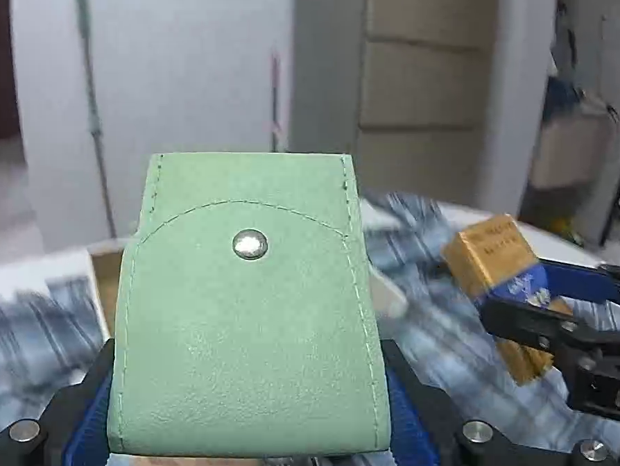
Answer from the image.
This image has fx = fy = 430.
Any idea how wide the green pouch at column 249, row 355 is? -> 6.8cm
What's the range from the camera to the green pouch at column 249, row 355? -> 10.2cm
